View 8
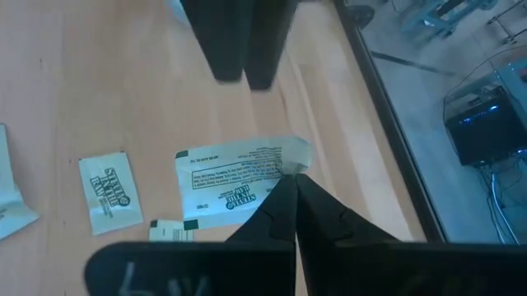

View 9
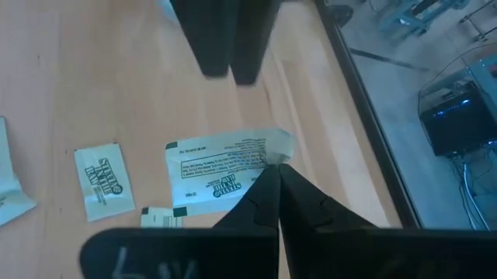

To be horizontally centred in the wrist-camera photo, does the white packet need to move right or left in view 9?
Right.
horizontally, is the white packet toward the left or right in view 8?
Left.
